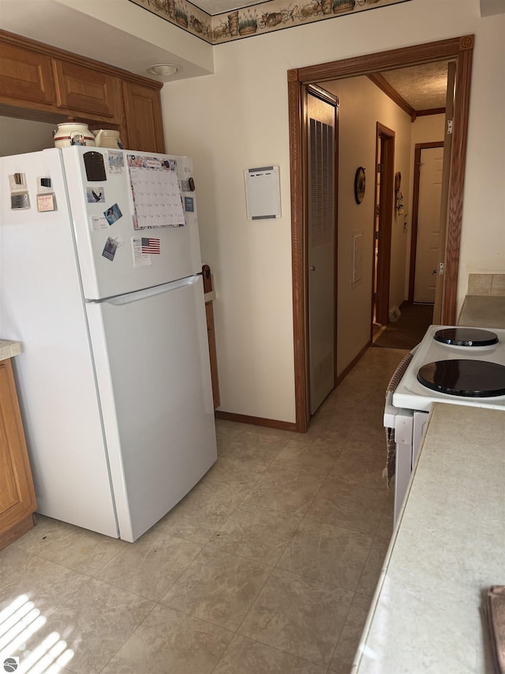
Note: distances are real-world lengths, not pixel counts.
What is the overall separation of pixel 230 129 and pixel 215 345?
136cm

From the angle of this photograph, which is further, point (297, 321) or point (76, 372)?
point (297, 321)

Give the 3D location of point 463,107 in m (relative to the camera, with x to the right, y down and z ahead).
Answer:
(0.98, -1.07, 2.19)

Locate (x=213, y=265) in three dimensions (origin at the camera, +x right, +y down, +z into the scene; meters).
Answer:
(-0.25, -0.47, 3.06)

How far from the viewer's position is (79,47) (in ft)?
7.03

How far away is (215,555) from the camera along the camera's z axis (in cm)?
204

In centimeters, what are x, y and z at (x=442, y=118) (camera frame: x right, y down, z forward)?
(244, -281, 605)

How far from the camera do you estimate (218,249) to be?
3.01m

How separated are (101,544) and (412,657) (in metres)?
1.90

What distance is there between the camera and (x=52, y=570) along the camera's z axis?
78.4 inches

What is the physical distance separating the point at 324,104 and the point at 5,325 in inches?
94.1

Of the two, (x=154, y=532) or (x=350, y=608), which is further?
(x=154, y=532)

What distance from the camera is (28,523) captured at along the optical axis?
2.25 metres

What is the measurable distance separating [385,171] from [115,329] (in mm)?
4371

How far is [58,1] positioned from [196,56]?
0.99m

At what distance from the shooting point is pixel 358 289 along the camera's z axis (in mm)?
4293

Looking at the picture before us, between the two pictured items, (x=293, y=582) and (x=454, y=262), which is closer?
(x=293, y=582)

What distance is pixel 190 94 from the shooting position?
111 inches

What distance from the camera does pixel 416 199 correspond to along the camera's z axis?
6.39 m

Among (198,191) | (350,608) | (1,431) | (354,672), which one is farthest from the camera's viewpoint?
(198,191)

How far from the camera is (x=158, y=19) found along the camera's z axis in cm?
222

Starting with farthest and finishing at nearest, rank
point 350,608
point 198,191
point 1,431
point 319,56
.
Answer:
1. point 198,191
2. point 319,56
3. point 1,431
4. point 350,608

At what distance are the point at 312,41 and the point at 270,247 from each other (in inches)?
43.3
